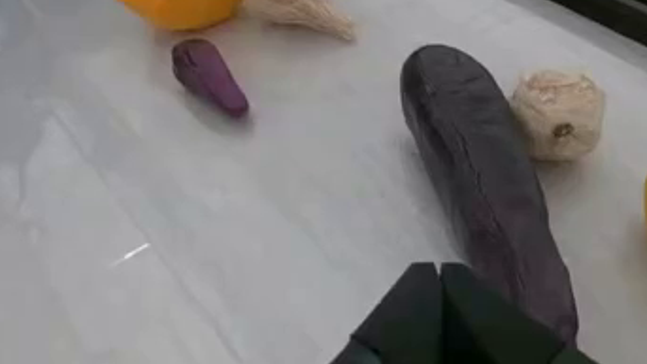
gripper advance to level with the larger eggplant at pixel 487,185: 11.2 centimetres
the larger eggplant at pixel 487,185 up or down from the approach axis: down
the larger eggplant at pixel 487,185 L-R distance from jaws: right 2.7 centimetres
